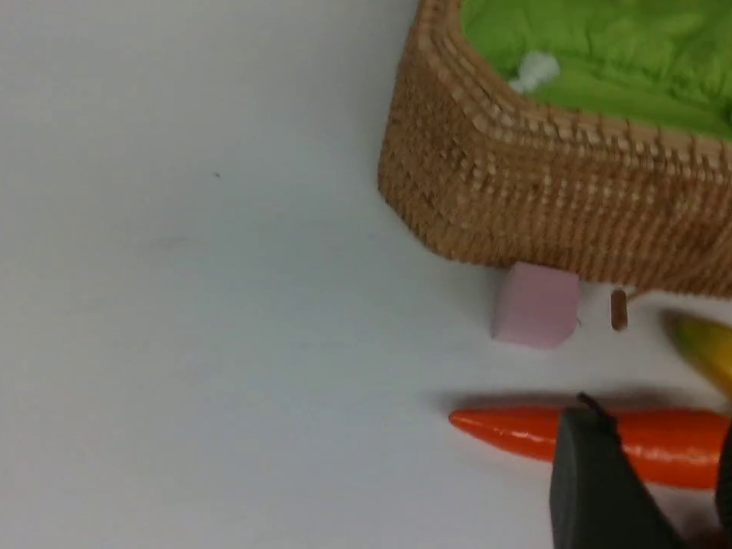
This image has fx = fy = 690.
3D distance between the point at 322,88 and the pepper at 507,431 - 24.4 cm
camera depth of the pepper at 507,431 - 33.4 cm
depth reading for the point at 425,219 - 37.3 cm
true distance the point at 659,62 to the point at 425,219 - 19.4 cm
